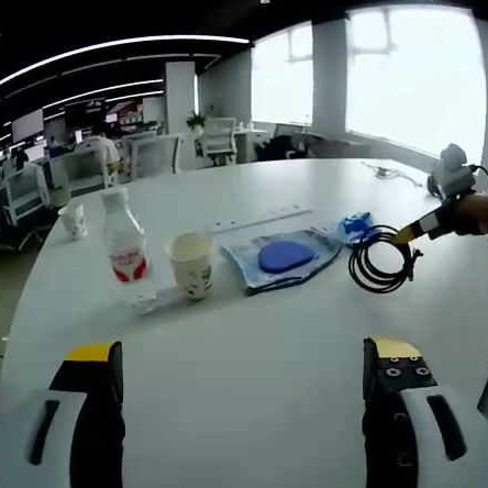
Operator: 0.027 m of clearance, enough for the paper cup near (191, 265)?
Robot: no
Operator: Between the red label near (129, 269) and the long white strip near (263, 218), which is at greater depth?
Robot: the long white strip
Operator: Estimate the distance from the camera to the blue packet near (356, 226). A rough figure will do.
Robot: around 0.48 m
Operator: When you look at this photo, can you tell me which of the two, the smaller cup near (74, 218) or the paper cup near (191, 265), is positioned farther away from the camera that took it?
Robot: the smaller cup
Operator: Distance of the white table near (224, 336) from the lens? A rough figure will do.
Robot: around 0.28 m
